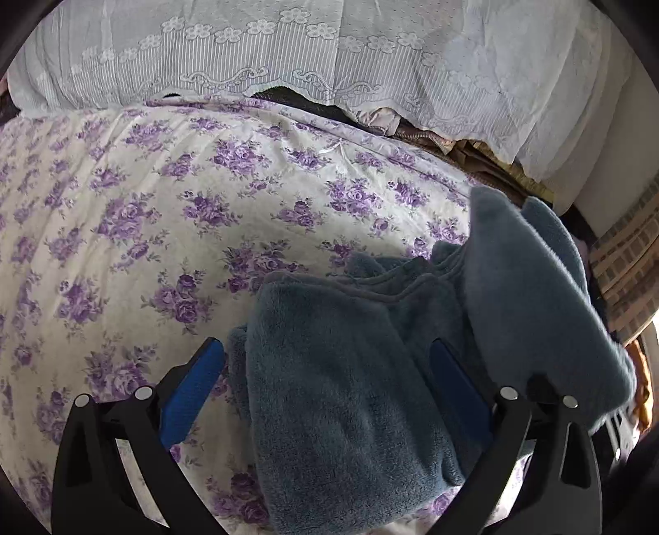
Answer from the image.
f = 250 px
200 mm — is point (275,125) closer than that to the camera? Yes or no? no
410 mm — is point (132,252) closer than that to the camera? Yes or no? yes
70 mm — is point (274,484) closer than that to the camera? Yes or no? no
